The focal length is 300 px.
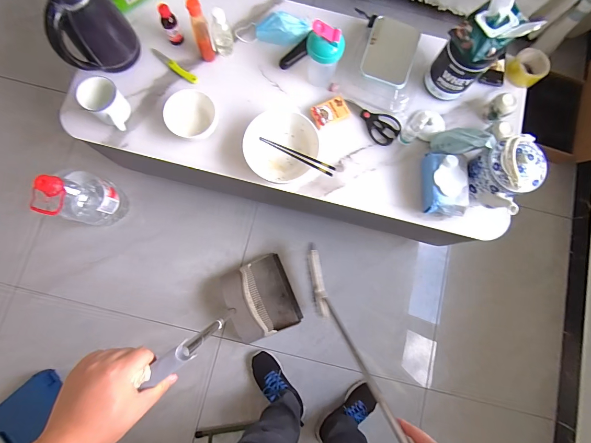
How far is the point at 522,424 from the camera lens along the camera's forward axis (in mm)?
1128

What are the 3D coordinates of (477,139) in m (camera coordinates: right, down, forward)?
(0.426, -0.193, 0.695)

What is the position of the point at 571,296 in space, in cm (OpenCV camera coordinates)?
(108.0, 29.5, 115.8)

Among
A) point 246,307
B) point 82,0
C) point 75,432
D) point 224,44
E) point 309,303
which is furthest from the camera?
point 309,303

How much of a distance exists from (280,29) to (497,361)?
1.455 meters

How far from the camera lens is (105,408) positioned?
11.97 inches

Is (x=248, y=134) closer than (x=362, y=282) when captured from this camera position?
Yes

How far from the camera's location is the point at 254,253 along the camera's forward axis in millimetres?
1161

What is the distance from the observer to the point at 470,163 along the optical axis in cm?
77.2

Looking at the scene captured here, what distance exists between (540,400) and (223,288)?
126.7cm

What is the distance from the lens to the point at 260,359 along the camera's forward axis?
3.542 ft

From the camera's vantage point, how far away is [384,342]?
1120mm

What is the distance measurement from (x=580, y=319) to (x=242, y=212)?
1344mm

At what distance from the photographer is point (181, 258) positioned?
1185 millimetres

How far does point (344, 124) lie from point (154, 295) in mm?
953

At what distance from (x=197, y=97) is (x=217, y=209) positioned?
0.473 metres

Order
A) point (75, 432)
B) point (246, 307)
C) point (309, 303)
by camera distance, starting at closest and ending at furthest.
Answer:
1. point (75, 432)
2. point (246, 307)
3. point (309, 303)

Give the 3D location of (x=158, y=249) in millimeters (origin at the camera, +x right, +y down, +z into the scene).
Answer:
(-547, 112, 1186)

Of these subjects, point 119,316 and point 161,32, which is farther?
point 119,316

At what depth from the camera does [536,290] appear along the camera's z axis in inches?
48.17

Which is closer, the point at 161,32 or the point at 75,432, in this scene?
the point at 75,432

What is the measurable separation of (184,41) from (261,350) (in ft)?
3.456

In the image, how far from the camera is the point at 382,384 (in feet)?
3.548
